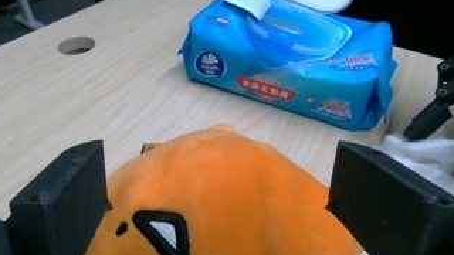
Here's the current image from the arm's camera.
Prompt: Against the orange plush toy as a reference, what is the depth of the blue soft plastic wipes pack relative to the camera? Answer farther or closer.
Response: farther

Prompt: Going by the image alone, is the blue soft plastic wipes pack on the right or the left of the orange plush toy?
Response: right

Prompt: Picture-wise, does getting the blue soft plastic wipes pack to the orange plush toy require moving it down or up?
Response: down

